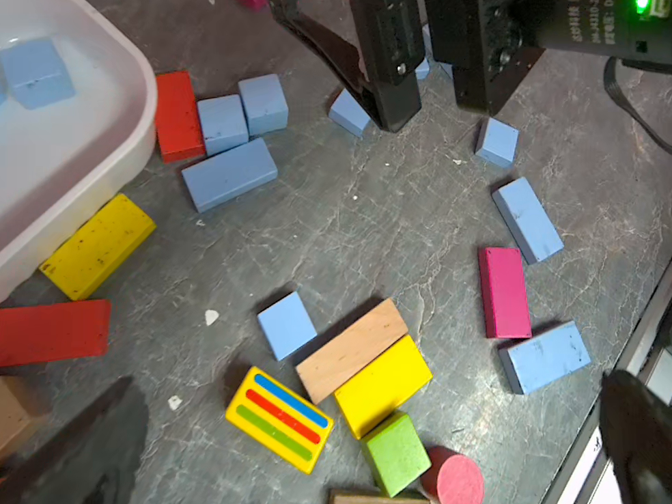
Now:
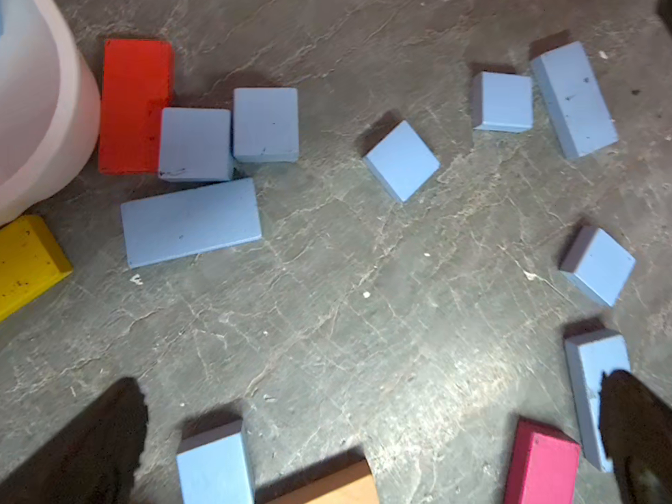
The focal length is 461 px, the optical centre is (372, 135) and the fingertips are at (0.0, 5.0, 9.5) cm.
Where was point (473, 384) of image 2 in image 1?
[441, 236]
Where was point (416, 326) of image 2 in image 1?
[393, 209]
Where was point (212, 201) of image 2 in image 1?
[240, 155]
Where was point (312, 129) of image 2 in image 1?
[291, 105]
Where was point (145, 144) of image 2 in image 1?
[188, 132]
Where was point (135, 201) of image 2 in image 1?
[190, 167]
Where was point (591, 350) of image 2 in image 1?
[508, 188]
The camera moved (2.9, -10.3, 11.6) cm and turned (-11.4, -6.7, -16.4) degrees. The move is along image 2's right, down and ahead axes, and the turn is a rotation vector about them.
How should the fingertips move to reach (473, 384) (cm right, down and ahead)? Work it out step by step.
Same point in image 1: (441, 236)
Lens distortion: small
Corrected for the turn = (441, 236) rotated by (11.4, 6.7, 16.4) degrees = (476, 168)
Shift in y = 168 − 384 = -216 px
Pixels from centre = 168 − 135 = 33 px
Depth = (focal length × move down − pixels from centre × move ahead) / shift = (461 × (-10.3) − 33 × 11.6) / (-216) = (-4748.3 − 382.8) / (-216) = -5131.1 / (-216) = 23.8 cm
Right of the camera ≈ 5.2 cm
Down from the camera ≈ 12.1 cm
From the fingertips = (right, down, depth) − fingertips = (5.2, 12.1, 23.8) − (0.0, 5.0, 9.5) = (5.2, 7.1, 14.3) cm
Is that point where the fingertips would close? no
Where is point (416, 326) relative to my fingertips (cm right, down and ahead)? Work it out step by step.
Same point in image 1: (393, 209)
Lens distortion: small
Corrected for the turn = (393, 209) rotated by (11.4, 6.7, 16.4) degrees = (438, 129)
Shift in y = 129 − 326 = -197 px
Pixels from centre = 129 − 135 = -6 px
Depth = (focal length × move down − pixels from centre × move ahead) / shift = (461 × (-10.3) − (-6) × 11.6) / (-197) = (-4748.3 − (-69.6)) / (-197) = -4678.7 / (-197) = 23.7 cm
Right of the camera ≈ 2.2 cm
Down from the camera ≈ 9.3 cm
From the fingertips = (right, down, depth) − fingertips = (2.2, 9.3, 23.7) − (0.0, 5.0, 9.5) = (2.2, 4.3, 14.2) cm
Is that point where the fingertips would close? no
